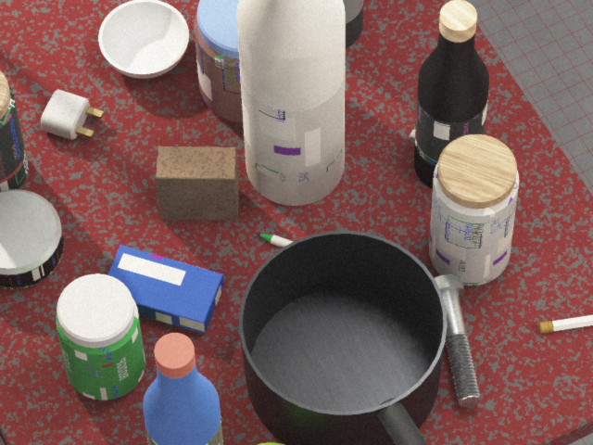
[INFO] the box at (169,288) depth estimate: 213 centimeters
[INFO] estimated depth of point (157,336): 213 centimeters
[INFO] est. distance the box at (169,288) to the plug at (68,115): 20 centimeters
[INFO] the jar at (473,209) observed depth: 203 centimeters
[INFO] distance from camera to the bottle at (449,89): 206 centimeters
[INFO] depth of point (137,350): 206 centimeters
